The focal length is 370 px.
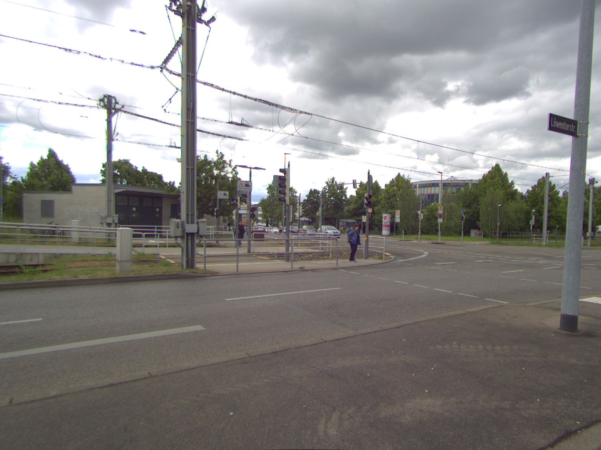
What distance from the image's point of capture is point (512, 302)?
6.89 meters

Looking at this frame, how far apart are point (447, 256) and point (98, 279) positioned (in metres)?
15.3

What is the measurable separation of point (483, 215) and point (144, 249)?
51.3 m

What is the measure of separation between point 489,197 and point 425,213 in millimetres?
15407

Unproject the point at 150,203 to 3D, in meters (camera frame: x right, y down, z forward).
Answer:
(-12.46, -1.76, 30.83)

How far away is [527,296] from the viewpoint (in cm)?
796

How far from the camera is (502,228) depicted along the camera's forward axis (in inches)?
2664

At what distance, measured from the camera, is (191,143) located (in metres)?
11.3

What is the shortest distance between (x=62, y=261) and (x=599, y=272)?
18402mm

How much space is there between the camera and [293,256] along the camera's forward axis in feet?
50.9

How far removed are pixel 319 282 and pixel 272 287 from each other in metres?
1.38

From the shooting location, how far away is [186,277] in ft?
32.5

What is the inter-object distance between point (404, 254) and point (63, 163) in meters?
40.7

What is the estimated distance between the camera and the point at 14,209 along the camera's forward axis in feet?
108

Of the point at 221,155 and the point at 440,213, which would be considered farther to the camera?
the point at 440,213

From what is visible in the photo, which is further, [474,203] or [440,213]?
[474,203]

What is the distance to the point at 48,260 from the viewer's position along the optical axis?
42.5 ft

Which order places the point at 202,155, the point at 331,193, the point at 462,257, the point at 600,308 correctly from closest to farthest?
the point at 600,308 < the point at 462,257 < the point at 202,155 < the point at 331,193

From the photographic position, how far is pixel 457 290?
8.55m

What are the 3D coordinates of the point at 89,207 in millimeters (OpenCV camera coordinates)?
(-15462, -1237, 27388)

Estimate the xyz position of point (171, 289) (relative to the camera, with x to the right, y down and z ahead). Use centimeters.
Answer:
(-285, 136, 818)

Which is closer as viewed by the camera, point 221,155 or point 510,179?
point 221,155

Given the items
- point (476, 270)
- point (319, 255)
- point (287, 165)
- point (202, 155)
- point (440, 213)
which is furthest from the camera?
point (440, 213)
